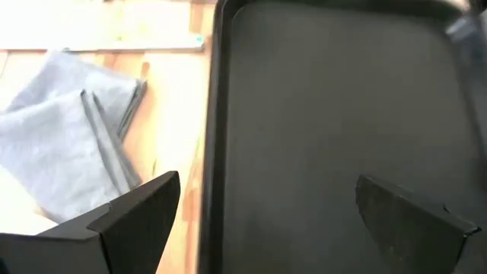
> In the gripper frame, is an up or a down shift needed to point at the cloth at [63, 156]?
Down
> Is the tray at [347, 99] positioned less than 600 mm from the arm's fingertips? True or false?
True
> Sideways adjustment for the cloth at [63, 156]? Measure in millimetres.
Left: 185 mm
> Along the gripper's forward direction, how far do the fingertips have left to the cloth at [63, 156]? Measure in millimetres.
117 mm
